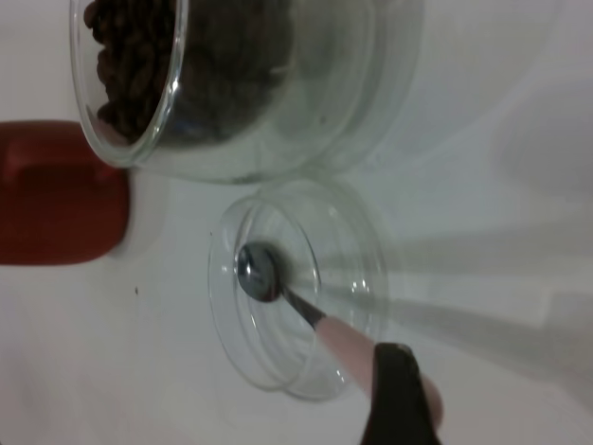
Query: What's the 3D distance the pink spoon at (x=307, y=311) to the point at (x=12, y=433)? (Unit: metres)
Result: 0.62 m
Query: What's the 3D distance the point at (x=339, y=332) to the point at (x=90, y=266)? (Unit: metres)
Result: 0.31 m
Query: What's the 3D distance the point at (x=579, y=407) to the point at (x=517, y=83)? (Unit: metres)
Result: 0.09 m
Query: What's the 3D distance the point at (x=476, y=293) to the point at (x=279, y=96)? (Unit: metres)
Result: 0.09 m
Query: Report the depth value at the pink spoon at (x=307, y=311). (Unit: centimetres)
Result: 22 cm
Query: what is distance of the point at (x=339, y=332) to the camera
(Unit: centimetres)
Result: 17 cm
